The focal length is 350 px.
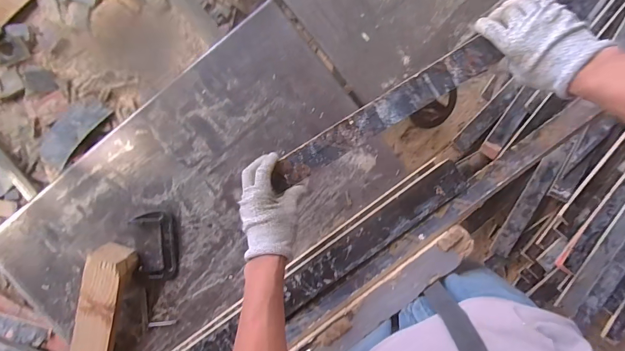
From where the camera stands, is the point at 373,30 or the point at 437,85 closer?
the point at 437,85

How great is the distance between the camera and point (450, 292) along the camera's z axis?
551 mm

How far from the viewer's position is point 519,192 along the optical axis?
52.99 inches

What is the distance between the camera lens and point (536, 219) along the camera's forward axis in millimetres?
1377

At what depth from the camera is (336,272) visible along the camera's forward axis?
0.638 metres

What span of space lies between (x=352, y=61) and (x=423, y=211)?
0.300 meters

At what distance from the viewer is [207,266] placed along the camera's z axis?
66.9 centimetres

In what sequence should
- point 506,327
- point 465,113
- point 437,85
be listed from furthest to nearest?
point 465,113 > point 437,85 > point 506,327

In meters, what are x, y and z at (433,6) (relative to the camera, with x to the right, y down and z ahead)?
(0.218, -0.304, 0.624)

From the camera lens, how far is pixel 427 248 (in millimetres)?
597

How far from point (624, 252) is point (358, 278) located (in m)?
1.282

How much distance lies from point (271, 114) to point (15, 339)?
1.518 metres

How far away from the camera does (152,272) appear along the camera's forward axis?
0.669 meters

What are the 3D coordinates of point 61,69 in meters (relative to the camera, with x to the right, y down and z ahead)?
(-0.524, -0.221, 0.725)

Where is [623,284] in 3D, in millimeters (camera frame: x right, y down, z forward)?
(1163, 406, 1295)

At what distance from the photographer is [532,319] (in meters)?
0.434

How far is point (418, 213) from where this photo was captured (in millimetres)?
622

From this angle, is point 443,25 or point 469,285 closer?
point 469,285

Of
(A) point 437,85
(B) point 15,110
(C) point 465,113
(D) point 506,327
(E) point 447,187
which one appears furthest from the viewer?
(C) point 465,113

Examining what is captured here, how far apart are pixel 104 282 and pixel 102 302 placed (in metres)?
0.041

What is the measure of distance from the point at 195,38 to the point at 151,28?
0.093m

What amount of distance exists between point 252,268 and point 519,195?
1242mm

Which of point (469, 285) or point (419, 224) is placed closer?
point (469, 285)
